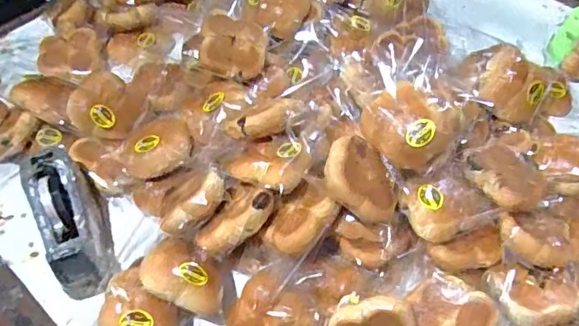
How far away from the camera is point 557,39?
99.4 cm

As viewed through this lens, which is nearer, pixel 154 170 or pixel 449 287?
pixel 449 287

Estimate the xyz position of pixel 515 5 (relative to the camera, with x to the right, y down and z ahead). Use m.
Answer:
(0.486, -0.339, 1.113)

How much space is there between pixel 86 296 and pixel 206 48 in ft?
1.33

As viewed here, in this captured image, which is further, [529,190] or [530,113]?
[530,113]

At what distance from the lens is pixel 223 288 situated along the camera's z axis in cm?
69.8

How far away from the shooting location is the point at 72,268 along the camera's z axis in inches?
26.90

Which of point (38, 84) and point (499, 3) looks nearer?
point (38, 84)

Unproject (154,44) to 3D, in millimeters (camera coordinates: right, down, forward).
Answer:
(-256, -224, 979)

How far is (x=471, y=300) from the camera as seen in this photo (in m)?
0.66

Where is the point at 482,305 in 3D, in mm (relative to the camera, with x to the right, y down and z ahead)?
(245, 180, 654)

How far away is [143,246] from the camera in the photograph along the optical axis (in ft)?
2.37

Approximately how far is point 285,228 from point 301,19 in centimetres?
42.4

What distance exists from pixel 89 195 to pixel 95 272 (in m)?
0.12

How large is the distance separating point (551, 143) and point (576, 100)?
0.23 m

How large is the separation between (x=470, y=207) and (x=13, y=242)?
661 millimetres

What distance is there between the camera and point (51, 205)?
2.346 ft

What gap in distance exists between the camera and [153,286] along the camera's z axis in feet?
2.12

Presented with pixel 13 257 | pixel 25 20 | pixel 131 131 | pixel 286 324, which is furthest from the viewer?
pixel 25 20

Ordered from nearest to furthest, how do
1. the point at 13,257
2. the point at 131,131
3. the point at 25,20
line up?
the point at 13,257
the point at 131,131
the point at 25,20

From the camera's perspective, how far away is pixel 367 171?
67.6 centimetres

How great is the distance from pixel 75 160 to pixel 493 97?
65.7cm

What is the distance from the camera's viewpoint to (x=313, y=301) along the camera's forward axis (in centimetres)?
68.9
